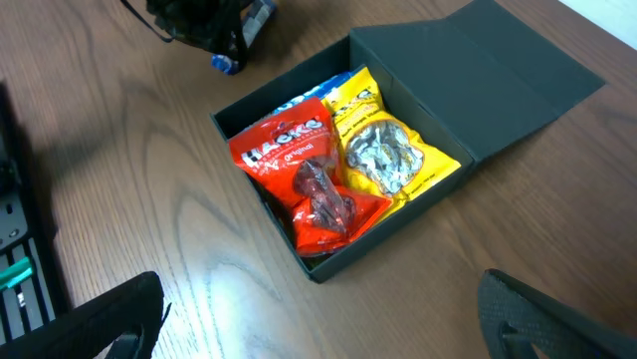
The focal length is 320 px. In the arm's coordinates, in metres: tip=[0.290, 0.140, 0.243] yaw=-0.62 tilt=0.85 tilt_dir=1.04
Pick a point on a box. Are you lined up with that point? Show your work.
Box: at (479, 83)
Going straight down, the gripper lands at: (342, 313)
Error right in the picture ≈ 0.166 m
Error up in the picture ≈ 0.245 m
Picture right, in the arm's axes = (cos(yaw), sin(yaw)) = (cos(-0.62), sin(-0.62)) = (0.814, -0.581)
Picture up, in the arm's axes = (-sin(yaw), cos(yaw)) = (0.581, 0.814)
Move = error right × picture right + error up × picture up = 0.166 × (0.814, -0.581) + 0.245 × (0.581, 0.814) = (0.277, 0.103) m
New position = tip + move = (0.290, 0.140) + (0.277, 0.103) = (0.567, 0.243) m
Length of the move = √(0.277² + 0.103²) = 0.296 m
Lined up (within 0.02 m)? 0.296 ≥ 0.02, so no
